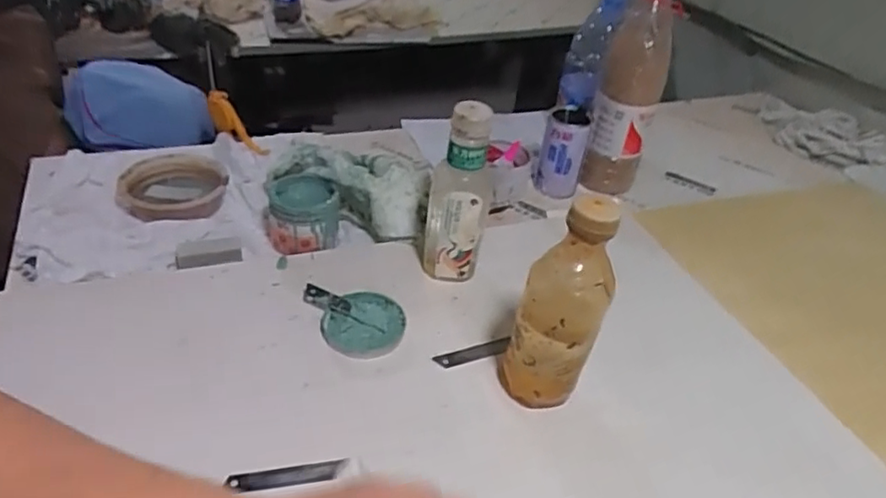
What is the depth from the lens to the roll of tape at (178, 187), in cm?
79.1
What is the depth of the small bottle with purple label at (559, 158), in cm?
90.3
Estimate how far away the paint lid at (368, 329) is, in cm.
63.4
